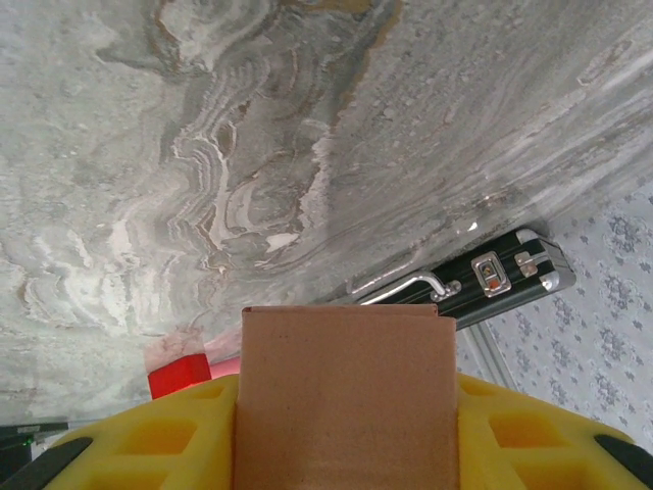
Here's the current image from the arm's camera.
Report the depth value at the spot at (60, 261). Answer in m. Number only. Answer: 0.151
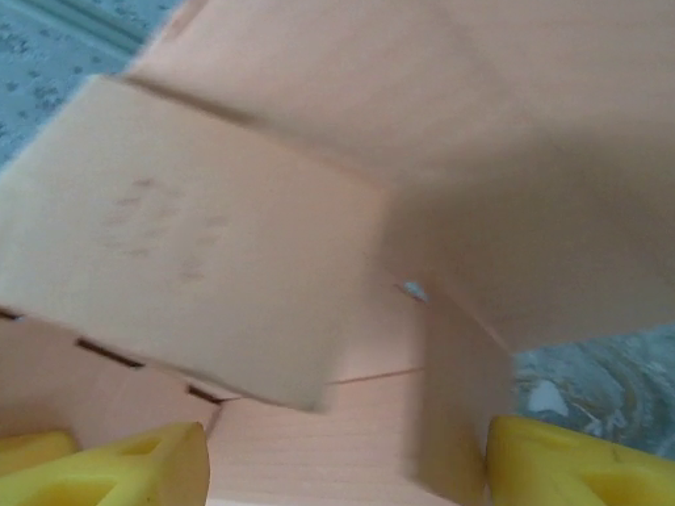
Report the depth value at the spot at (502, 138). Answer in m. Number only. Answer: 0.069
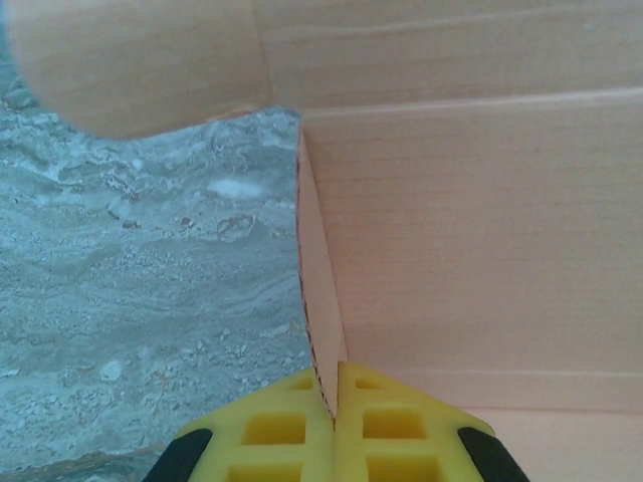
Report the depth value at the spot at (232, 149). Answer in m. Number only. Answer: 0.246
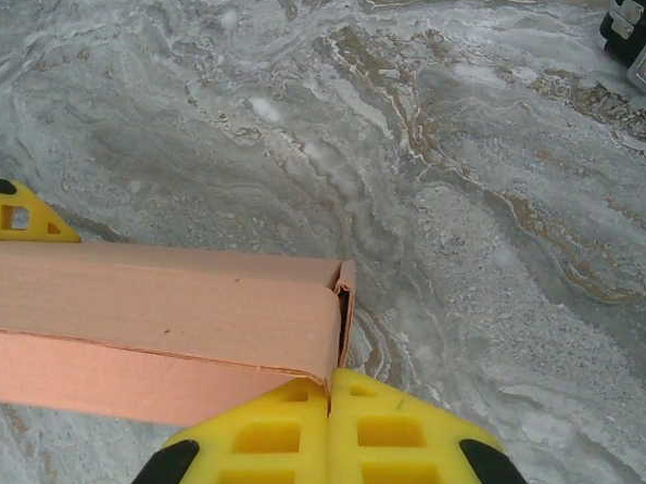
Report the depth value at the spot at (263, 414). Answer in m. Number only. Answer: 0.073
